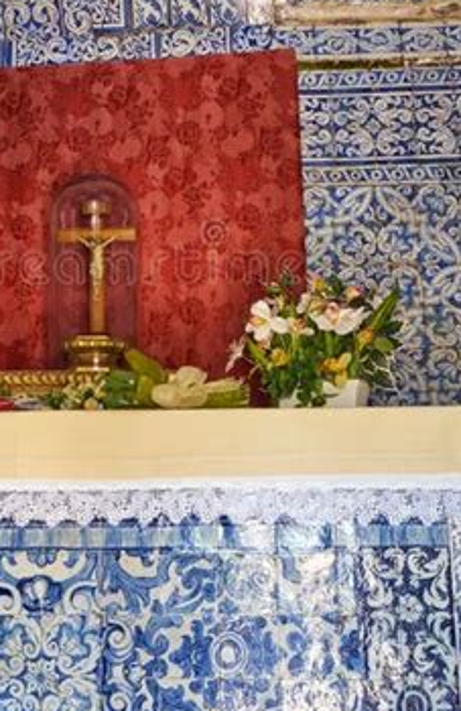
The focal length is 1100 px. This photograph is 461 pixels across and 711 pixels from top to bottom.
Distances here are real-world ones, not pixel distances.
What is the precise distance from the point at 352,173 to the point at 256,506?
263 cm

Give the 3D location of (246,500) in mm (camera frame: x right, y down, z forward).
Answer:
(45, 423, 3315)

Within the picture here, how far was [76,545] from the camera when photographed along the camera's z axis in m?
3.38

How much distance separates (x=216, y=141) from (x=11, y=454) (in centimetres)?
271

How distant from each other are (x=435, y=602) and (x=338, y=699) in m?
0.40

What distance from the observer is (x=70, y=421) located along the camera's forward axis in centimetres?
331

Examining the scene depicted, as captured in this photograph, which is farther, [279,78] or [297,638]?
[279,78]

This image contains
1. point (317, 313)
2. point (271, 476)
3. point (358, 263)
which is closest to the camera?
point (271, 476)

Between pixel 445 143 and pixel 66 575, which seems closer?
pixel 66 575

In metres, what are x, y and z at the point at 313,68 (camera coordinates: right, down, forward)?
(0.43, -1.47, 5.59)

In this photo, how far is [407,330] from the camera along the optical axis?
5391 mm

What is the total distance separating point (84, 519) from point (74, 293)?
89.6 inches

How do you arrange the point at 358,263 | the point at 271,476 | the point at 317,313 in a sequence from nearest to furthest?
the point at 271,476 → the point at 317,313 → the point at 358,263

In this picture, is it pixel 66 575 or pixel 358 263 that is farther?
pixel 358 263

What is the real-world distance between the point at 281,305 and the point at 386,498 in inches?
37.7

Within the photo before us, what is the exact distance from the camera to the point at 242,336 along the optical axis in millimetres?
5336

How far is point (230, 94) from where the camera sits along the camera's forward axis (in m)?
5.56

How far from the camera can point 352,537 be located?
3.40 m

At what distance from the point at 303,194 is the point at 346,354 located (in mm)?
1812

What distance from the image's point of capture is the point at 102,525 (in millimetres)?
3379

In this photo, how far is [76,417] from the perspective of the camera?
10.9ft

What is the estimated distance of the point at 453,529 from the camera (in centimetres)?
338

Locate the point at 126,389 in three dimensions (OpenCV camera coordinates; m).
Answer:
(-0.35, 0.11, 3.78)
